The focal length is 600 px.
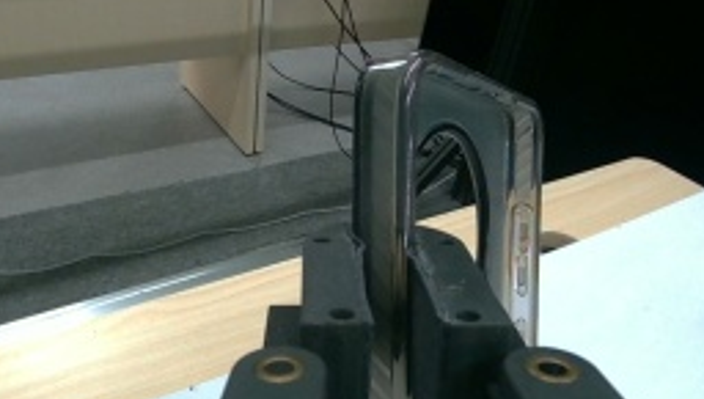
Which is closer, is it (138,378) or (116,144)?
(138,378)

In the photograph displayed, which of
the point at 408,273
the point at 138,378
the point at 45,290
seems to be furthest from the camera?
the point at 45,290

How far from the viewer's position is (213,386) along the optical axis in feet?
1.11

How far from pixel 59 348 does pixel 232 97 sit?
61.36 inches

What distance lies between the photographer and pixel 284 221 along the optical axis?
1.62m

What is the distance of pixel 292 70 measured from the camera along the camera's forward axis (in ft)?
7.81

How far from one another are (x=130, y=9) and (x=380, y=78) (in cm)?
153.2

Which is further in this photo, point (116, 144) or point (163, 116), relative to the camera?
point (163, 116)

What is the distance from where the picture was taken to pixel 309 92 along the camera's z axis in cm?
229.8

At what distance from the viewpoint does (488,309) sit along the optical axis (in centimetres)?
8.2

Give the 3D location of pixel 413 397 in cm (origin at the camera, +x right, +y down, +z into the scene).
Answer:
(1.0, 3.1, 9.2)

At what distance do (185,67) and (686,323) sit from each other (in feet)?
6.50

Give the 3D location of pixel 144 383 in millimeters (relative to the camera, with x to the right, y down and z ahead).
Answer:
(-129, 114, 358)

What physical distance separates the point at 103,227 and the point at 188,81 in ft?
2.71

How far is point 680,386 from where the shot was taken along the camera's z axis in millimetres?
390

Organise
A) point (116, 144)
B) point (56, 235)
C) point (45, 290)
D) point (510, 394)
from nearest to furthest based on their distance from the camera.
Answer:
1. point (510, 394)
2. point (45, 290)
3. point (56, 235)
4. point (116, 144)

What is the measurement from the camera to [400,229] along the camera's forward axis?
105mm

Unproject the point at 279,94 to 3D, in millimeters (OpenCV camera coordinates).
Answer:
(-274, -386, 2241)

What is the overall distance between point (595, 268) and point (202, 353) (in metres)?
0.32

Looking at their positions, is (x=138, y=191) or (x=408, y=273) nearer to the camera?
(x=408, y=273)

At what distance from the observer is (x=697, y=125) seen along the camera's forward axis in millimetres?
1185

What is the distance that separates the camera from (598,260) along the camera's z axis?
1.629 ft

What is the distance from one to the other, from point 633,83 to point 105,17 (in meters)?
1.21
